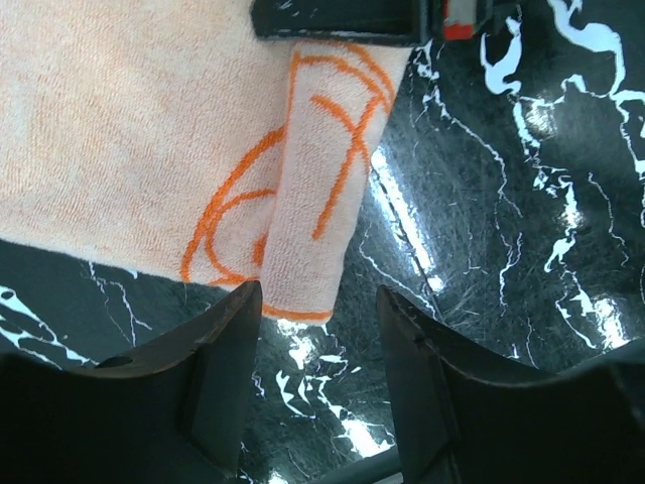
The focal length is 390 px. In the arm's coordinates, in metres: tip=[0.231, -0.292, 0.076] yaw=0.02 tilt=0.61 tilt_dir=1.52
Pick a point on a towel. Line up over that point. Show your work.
Towel: at (177, 146)
Where the gripper would land: (316, 274)
Error right in the picture ≈ -0.060 m
Error up in the picture ≈ 0.054 m
Picture right, in the arm's axes = (cos(yaw), sin(yaw)) = (cos(0.02), sin(0.02)) = (1.000, 0.020)
Picture up, in the arm's axes = (-sin(yaw), cos(yaw)) = (-0.020, 1.000)
Move = error right × picture right + error up × picture up = -0.060 × (1.000, 0.020) + 0.054 × (-0.020, 1.000) = (-0.061, 0.053) m
Target = tip + move = (0.231, -0.292) + (-0.061, 0.053) = (0.170, -0.239) m
Distance to move = √((-0.061)² + 0.053²) = 0.081 m
Lined up to begin with (within 0.02 m)? 0.081 ≥ 0.02, so no
